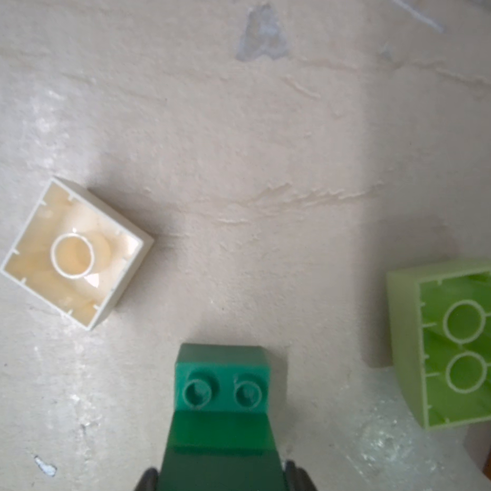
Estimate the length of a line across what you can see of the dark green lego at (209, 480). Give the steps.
Physical size ≈ 3.1 cm
Edge pixels: (158, 478), (284, 483)
Size in pixels = √((284 - 158)² + (483 - 478)²) = 126 px
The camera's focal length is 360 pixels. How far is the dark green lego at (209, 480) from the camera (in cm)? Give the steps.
Distance from the camera = focal length × physical size / size in pixels = 360 × 3.1 / 126 = 8.9 cm
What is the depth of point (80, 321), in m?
0.11
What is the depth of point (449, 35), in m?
0.11
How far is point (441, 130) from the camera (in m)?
0.12
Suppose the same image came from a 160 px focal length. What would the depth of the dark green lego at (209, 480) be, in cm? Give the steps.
Distance from the camera = focal length × physical size / size in pixels = 160 × 3.1 / 126 = 3.9 cm
